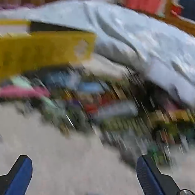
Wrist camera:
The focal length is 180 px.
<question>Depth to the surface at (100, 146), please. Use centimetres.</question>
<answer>Roughly 20.8 cm</answer>
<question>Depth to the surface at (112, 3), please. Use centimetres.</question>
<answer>Roughly 260.6 cm</answer>
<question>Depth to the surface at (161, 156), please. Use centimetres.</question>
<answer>Roughly 19.7 cm</answer>
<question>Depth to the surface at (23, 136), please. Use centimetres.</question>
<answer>Roughly 19.5 cm</answer>
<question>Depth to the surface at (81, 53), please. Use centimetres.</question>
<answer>Roughly 52.1 cm</answer>
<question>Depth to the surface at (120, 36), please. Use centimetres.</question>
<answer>Roughly 69.7 cm</answer>
